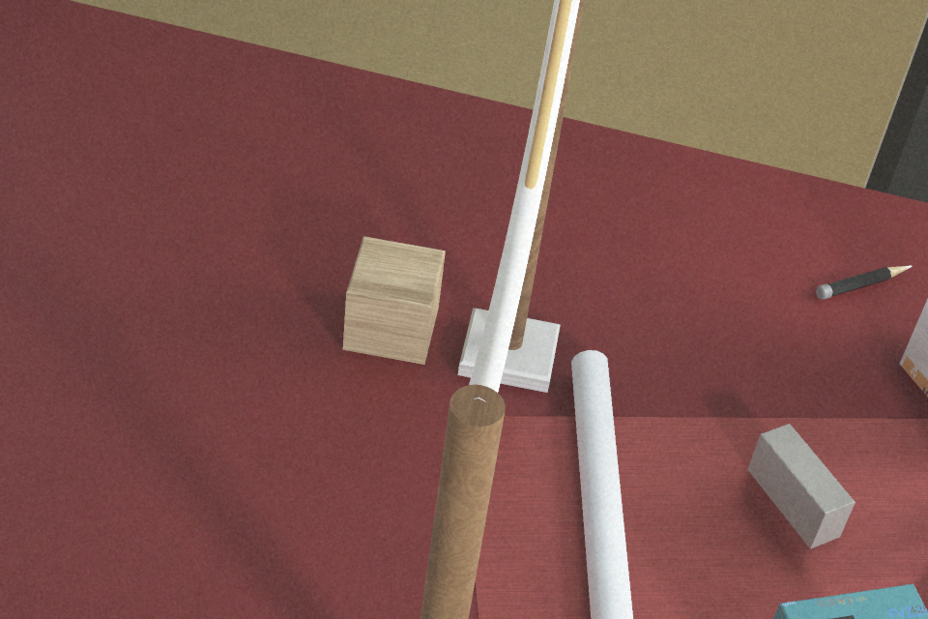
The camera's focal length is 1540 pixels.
[INFO] real distance point (367, 342) to the pencil at (858, 281) (centimeters): 37.2
[INFO] the block at (800, 486) depth (from camera) (centimeters): 95.5
[INFO] point (194, 129) depth estimate (centimeters): 120.0
